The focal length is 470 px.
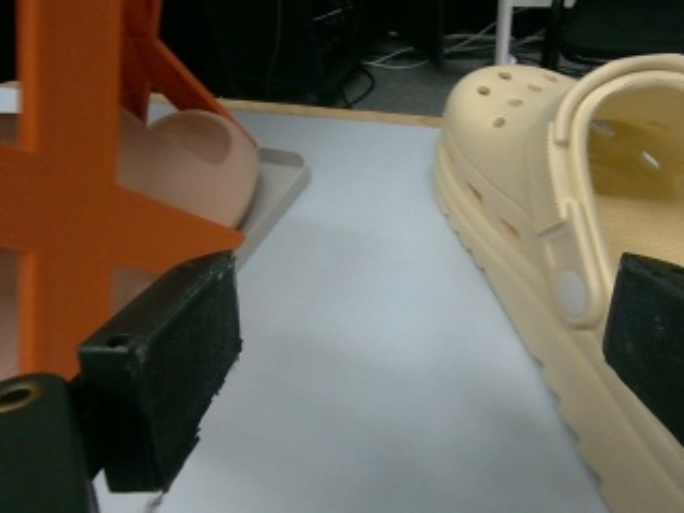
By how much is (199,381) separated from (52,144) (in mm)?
119

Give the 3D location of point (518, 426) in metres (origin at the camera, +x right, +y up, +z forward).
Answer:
(0.069, -0.066, 0.176)

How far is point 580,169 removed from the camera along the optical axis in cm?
14.7

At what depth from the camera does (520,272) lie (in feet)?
0.623

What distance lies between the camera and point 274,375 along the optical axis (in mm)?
213

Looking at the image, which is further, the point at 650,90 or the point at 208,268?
the point at 650,90

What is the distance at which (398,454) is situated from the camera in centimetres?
17.8

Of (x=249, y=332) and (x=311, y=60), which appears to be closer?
(x=249, y=332)

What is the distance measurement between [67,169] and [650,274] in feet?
0.574

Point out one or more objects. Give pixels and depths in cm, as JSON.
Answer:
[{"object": "clog", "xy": [608, 182], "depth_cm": 23.3}]

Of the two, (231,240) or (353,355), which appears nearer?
(353,355)

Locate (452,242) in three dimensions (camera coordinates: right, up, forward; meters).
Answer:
(0.061, 0.008, 0.254)

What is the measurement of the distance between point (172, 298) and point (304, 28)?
5.217 ft

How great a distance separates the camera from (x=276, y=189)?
311 mm

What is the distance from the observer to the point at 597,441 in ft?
0.492

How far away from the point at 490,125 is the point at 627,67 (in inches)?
2.68

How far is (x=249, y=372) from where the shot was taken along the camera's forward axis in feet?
0.709

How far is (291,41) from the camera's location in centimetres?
151.3
